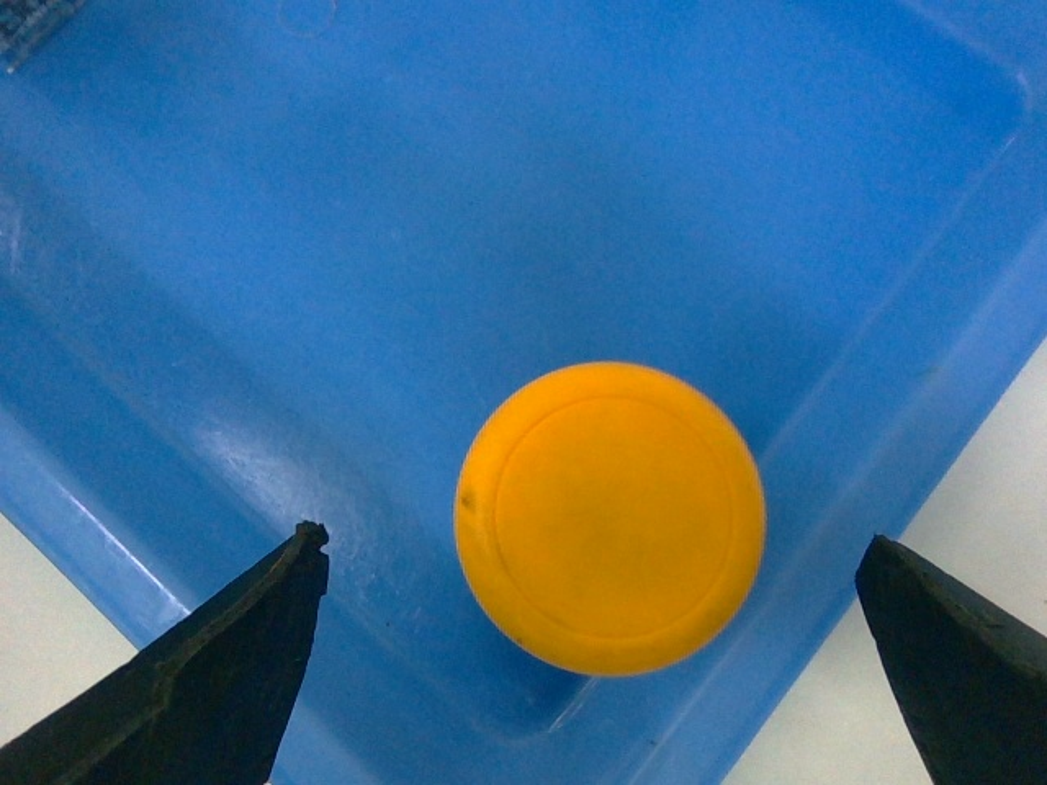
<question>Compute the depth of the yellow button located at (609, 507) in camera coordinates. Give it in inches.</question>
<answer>3.2 in from the camera.</answer>
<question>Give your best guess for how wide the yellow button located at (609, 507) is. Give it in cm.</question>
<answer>About 3.9 cm.</answer>
